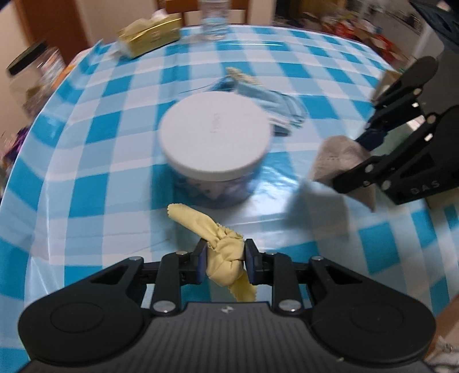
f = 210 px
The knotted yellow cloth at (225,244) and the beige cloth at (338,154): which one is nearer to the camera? The knotted yellow cloth
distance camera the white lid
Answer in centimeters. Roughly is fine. Approximately 17 centimetres
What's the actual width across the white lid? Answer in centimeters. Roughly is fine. Approximately 9 centimetres
